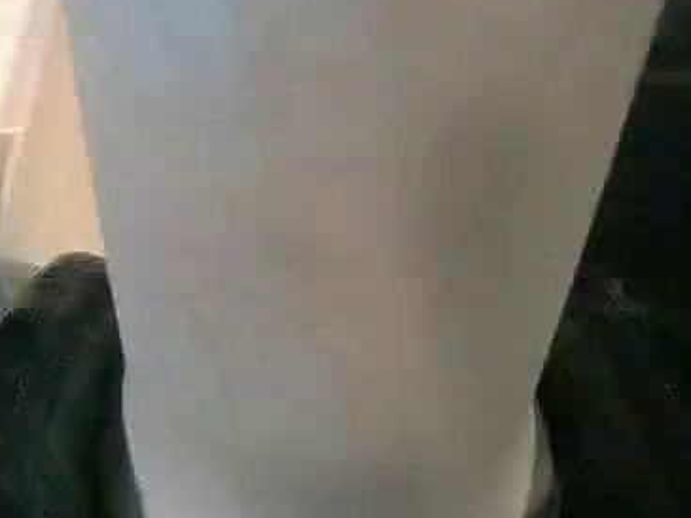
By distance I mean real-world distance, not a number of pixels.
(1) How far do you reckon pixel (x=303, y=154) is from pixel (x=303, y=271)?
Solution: They're about 0.4 in apart.
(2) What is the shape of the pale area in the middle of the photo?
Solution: It has straight sides that taper inward toward the bottom.
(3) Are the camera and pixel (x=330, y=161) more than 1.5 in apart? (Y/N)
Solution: Y
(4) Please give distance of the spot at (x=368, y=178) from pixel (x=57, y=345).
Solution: They're about 1.7 in apart.
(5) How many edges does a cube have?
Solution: A cube has twelve edges.
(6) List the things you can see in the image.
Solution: A plain pale surface, dark shapes on both sides, a tan patch at the upper left
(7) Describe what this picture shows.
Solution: A blurry close-up of a plain greyish surface fills most of the view, with dark shapes on either side and a brighter tan area at the upper left.
